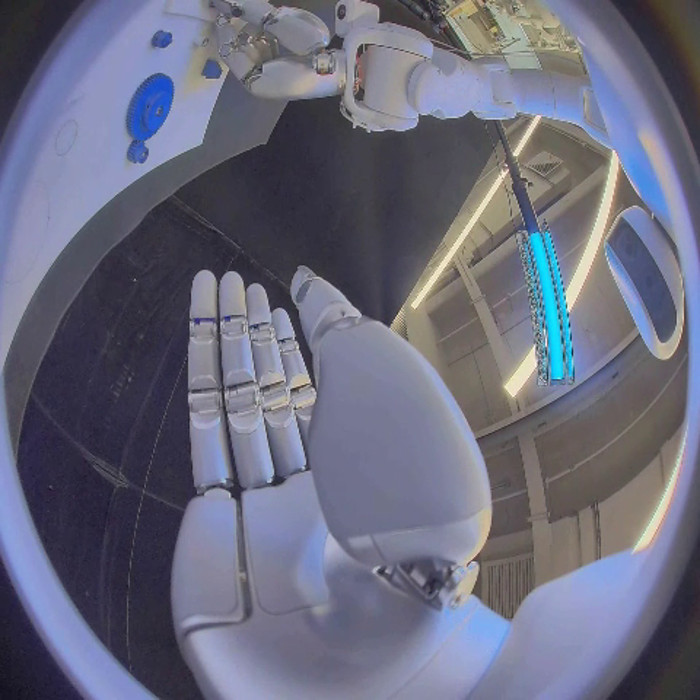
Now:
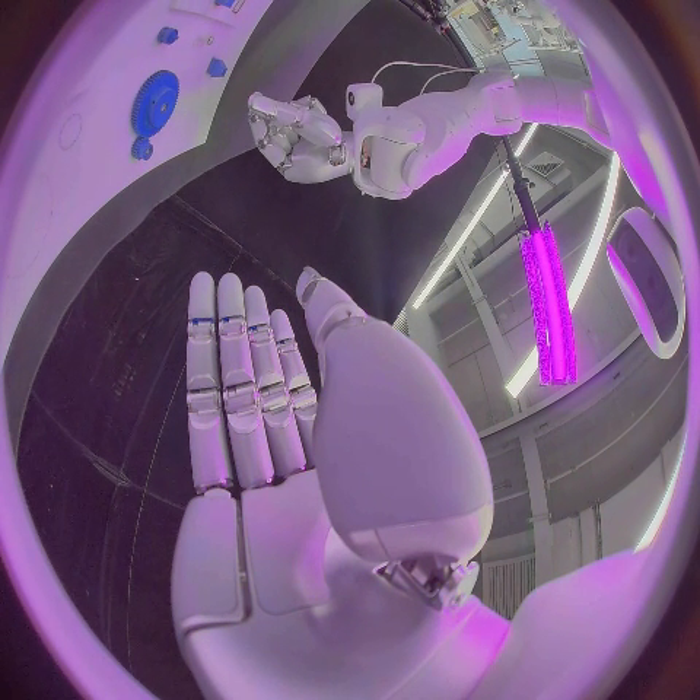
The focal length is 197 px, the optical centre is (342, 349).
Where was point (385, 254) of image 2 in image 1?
[383, 254]
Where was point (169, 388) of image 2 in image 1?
[168, 389]
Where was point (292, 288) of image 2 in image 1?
[288, 287]
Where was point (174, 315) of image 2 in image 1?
[172, 316]
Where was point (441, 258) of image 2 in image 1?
[439, 258]
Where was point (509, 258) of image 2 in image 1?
[508, 258]
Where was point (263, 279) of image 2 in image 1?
[262, 279]
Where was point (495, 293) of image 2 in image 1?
[493, 293]
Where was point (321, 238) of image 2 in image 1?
[319, 238]
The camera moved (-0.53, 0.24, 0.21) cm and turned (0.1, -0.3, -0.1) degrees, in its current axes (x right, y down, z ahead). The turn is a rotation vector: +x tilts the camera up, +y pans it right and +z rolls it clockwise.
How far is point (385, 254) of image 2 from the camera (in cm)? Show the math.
Match in image 1: (383, 254)
Lens distortion: too large to triangulate
Depth ≈ 116.2 cm
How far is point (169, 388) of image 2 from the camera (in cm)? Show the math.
Match in image 1: (168, 389)
Lens distortion: too large to triangulate
Depth ≈ 51.7 cm
